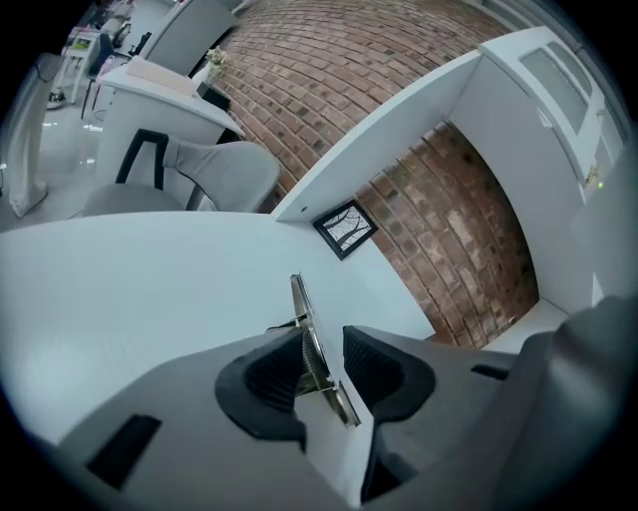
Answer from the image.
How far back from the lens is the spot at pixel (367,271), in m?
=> 0.427 meters
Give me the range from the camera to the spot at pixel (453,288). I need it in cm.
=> 41.4 centimeters
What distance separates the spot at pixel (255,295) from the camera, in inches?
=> 5.2 inches
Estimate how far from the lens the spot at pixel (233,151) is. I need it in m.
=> 0.435 meters
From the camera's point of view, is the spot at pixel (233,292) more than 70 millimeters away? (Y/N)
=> Y
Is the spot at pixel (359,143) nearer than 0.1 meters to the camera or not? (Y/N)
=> N
